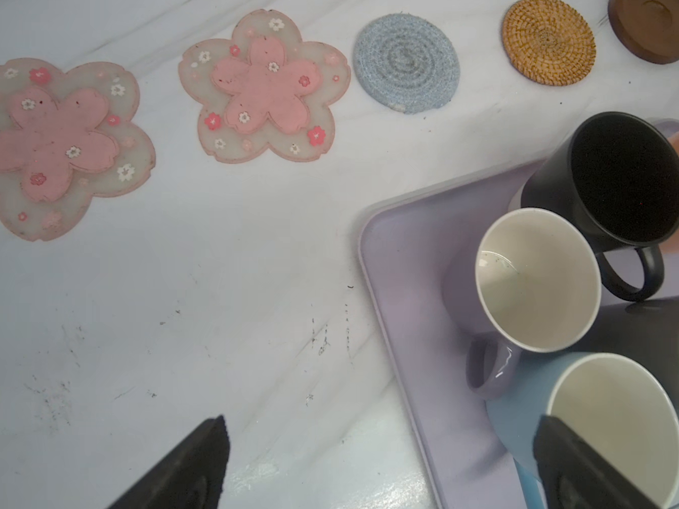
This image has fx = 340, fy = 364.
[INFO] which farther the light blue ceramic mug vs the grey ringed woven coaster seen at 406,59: grey ringed woven coaster
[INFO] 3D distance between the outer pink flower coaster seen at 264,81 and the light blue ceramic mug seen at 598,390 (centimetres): 35.8
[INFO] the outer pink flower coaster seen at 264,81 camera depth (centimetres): 31.9
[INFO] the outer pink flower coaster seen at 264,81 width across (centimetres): 14.8
